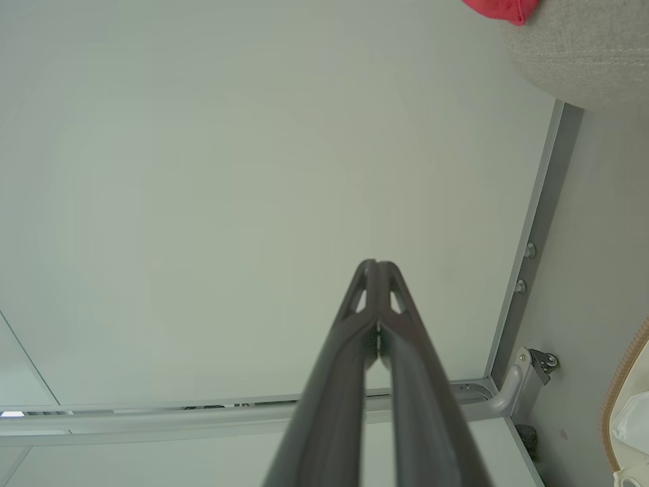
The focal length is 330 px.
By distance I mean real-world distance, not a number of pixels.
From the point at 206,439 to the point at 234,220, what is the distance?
528 millimetres

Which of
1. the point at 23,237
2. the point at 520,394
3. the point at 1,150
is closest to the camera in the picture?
the point at 1,150

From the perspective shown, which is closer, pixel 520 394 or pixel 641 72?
pixel 641 72

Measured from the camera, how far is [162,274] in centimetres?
74.4

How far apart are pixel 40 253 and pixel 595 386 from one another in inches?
44.43

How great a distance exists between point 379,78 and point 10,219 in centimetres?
74.4

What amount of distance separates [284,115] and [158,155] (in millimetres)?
238

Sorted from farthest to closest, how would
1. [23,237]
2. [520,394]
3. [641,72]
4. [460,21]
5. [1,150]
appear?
1. [520,394]
2. [23,237]
3. [1,150]
4. [460,21]
5. [641,72]

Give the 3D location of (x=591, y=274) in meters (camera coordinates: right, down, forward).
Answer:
(0.512, 0.061, 0.572)

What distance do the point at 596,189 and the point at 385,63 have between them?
45.3 cm

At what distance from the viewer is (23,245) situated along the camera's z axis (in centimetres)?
70.9

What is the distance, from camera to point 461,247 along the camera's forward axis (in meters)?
0.706

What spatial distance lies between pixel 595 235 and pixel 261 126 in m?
0.652

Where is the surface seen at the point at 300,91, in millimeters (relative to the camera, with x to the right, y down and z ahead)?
(-41, -262, 578)

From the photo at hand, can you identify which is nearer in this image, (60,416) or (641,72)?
(641,72)

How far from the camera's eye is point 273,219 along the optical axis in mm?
688

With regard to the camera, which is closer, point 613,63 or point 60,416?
point 613,63

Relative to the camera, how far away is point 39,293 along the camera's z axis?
76.1 cm

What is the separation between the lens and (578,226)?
606 mm

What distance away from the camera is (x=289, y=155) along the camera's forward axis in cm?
62.9

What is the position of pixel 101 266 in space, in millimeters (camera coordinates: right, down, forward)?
(-460, 49, 736)

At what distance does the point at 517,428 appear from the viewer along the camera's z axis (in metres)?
0.786

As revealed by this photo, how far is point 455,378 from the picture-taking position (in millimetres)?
898
